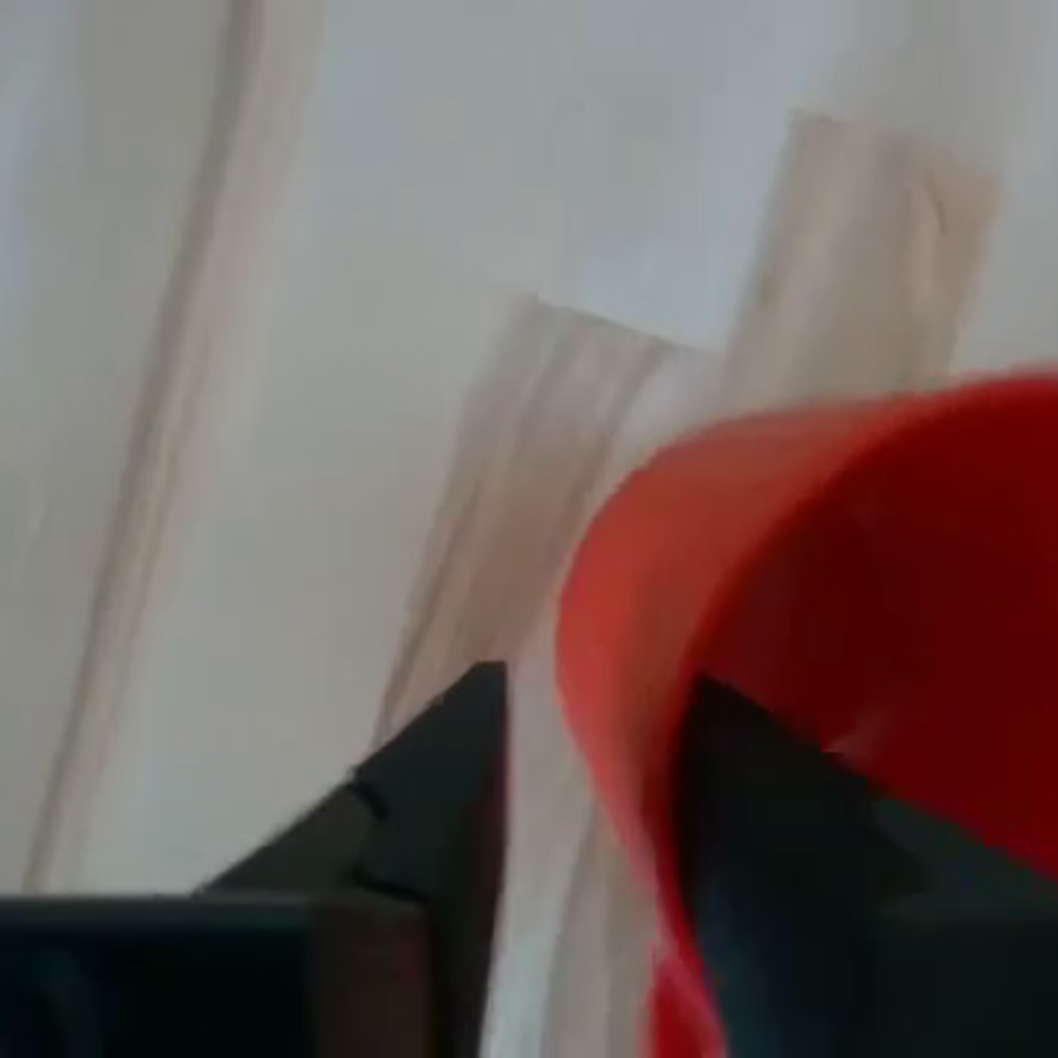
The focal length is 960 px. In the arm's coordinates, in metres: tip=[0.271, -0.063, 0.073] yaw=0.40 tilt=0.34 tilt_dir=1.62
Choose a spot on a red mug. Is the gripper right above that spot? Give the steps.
Red mug: at (1035, 583)
Where the gripper would land: (508, 630)
Gap right in the image: about 0.069 m
Gap up in the image: about 0.012 m
Image right, in the arm's axes = (cos(yaw), sin(yaw)) = (cos(0.40), sin(0.40)) = (0.921, 0.389)
Image up, in the arm's axes = (-sin(yaw), cos(yaw)) = (-0.389, 0.921)
Move = gap right * image right + gap up * image up = 0.069 * (0.921, 0.389) + 0.012 * (-0.389, 0.921) = (0.059, 0.038) m
Target = tip + move = (0.271, -0.063) + (0.059, 0.038) = (0.330, -0.025) m
Length of the move = sqrt(0.059^2 + 0.038^2) = 0.070 m
Lined up (within 0.02 m)? 0.070 >= 0.02, so no
